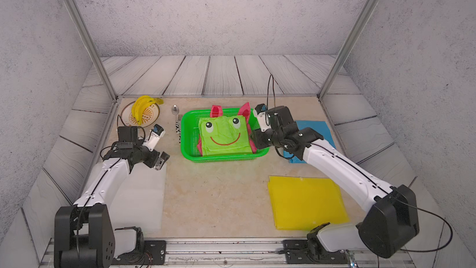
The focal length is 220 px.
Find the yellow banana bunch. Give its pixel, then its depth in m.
(142, 102), 1.123 m
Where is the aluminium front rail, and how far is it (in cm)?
(257, 252), 75.7 cm
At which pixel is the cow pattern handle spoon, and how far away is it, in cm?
(175, 110), 115.9 cm
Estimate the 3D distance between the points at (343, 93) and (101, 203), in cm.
113.4
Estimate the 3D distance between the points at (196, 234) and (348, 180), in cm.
55.1
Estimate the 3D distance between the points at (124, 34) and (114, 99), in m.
0.42
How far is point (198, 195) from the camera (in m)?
0.88
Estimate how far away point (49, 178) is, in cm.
76.0
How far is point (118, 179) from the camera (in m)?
0.56
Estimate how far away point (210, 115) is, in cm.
105.1
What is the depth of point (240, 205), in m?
0.85
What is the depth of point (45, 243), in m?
0.75
